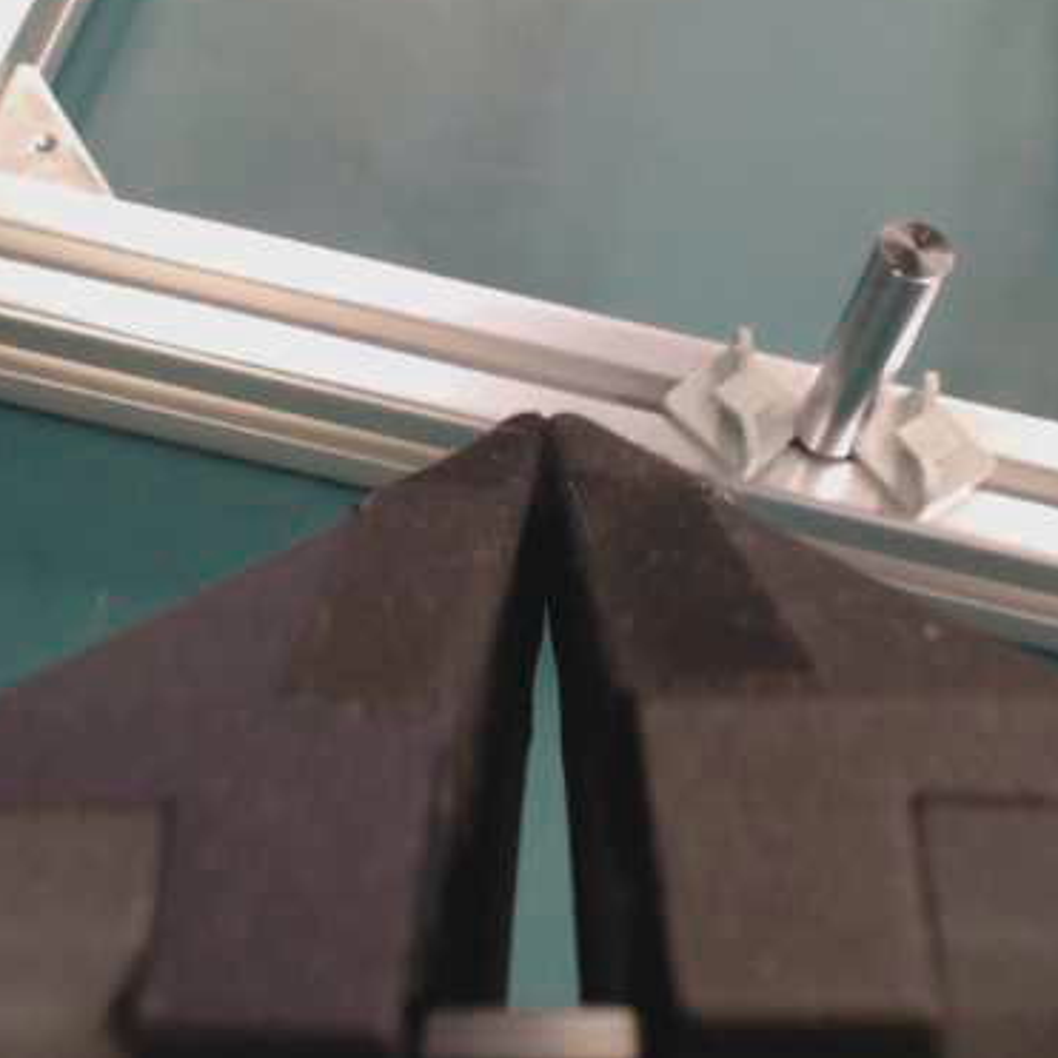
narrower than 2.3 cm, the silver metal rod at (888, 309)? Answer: yes
